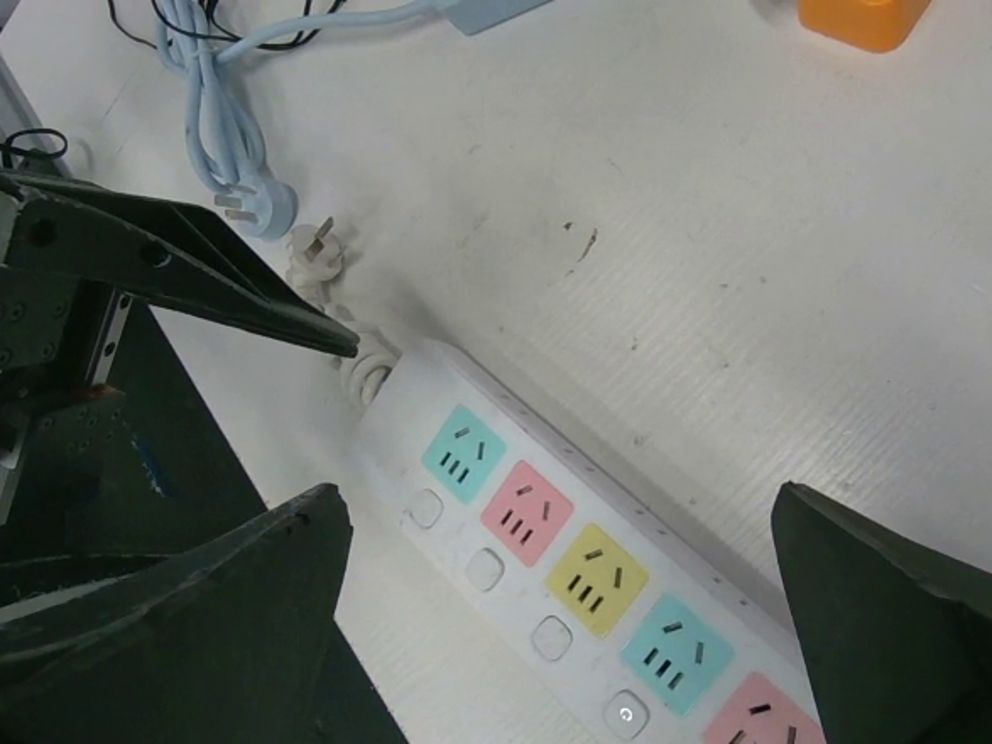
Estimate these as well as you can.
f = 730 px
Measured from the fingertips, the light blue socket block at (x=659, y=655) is 5.9 inches away.
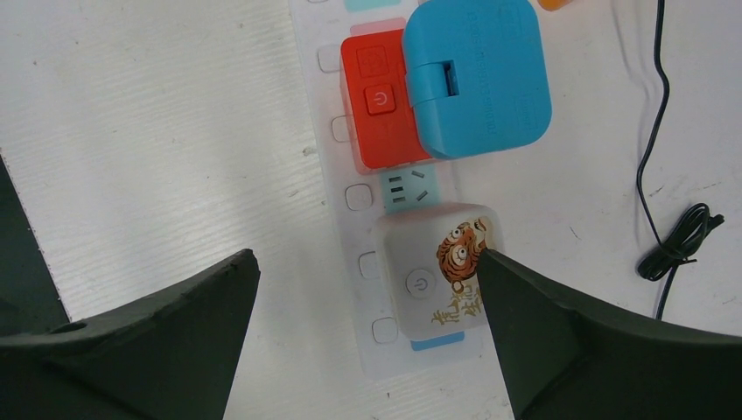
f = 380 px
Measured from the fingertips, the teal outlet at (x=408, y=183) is 3.5 inches away.
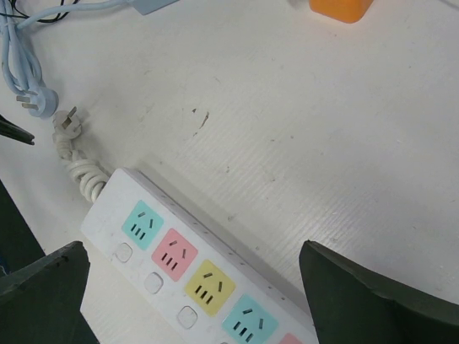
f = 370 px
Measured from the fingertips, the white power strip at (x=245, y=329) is 5.9 inches away.
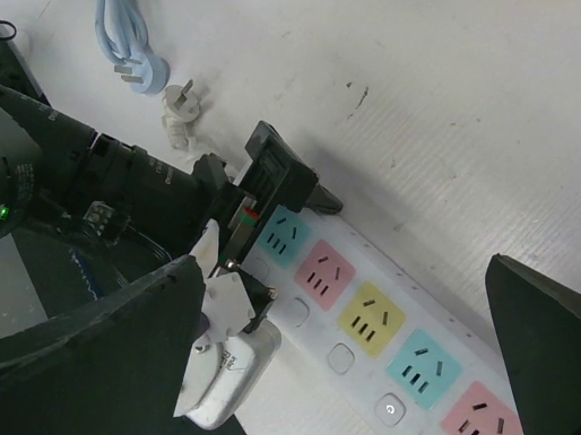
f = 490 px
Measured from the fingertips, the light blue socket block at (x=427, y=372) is 5.8 inches away.
